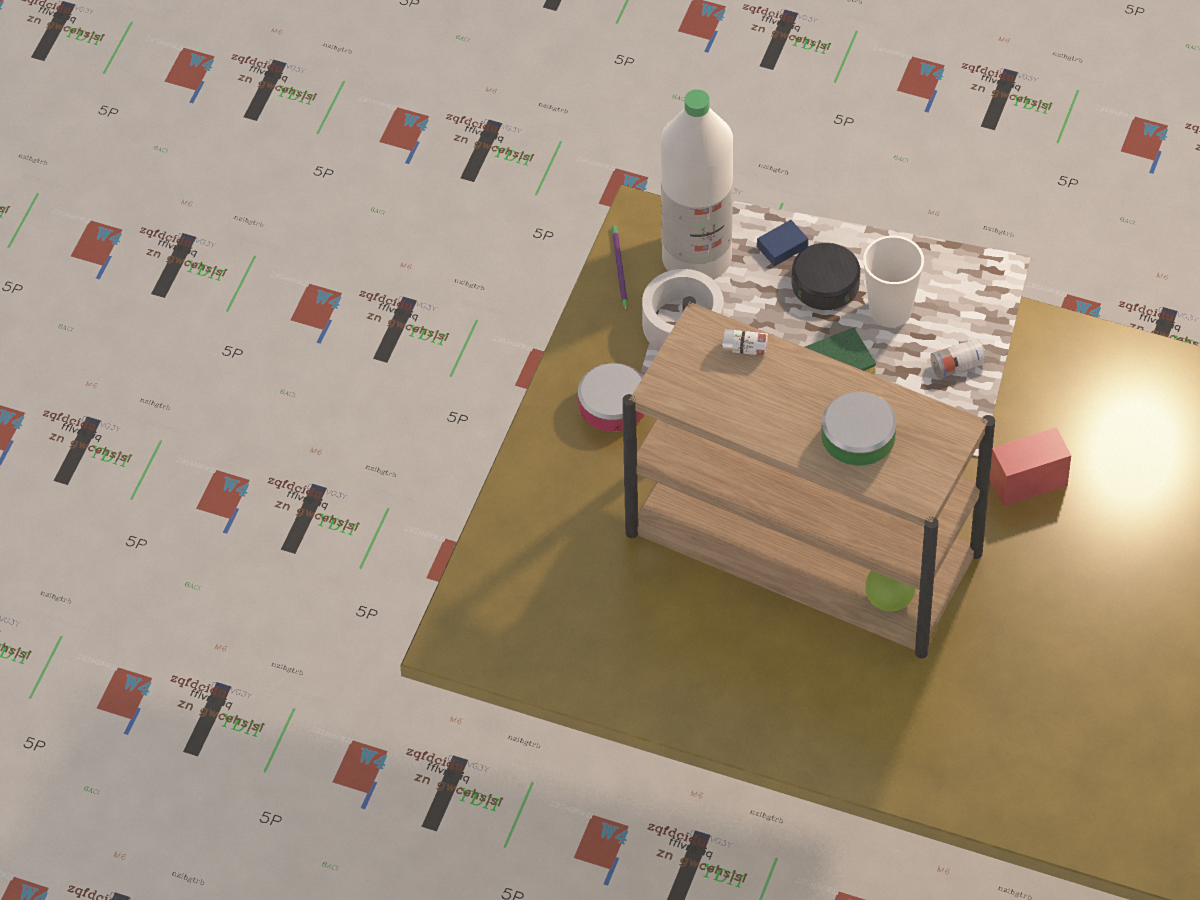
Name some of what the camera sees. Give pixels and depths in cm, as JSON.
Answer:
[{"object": "battery", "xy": [745, 342], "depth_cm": 523.1}, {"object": "bottle", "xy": [697, 189], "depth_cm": 549.6}]

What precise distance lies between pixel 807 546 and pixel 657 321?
358mm

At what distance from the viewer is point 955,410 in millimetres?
5201

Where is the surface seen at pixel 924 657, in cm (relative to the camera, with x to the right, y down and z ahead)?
(38.3, 24.5, 533.9)

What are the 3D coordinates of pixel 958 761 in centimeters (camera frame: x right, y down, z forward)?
(41.6, 36.2, 526.0)

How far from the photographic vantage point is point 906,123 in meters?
6.97

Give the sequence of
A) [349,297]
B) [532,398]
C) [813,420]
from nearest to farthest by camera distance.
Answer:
[813,420], [532,398], [349,297]

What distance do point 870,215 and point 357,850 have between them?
132.3cm

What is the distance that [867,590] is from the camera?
5335 mm

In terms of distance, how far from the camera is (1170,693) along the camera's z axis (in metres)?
5.31

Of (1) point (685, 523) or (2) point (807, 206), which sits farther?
(2) point (807, 206)

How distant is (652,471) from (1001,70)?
6.221 ft

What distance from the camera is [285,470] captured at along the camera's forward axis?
6622 mm

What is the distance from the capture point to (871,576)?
17.491 ft

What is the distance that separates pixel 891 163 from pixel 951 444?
1802mm

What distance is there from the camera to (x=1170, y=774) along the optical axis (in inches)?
206.49

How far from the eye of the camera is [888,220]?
22.512 feet

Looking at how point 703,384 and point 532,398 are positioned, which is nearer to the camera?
point 703,384
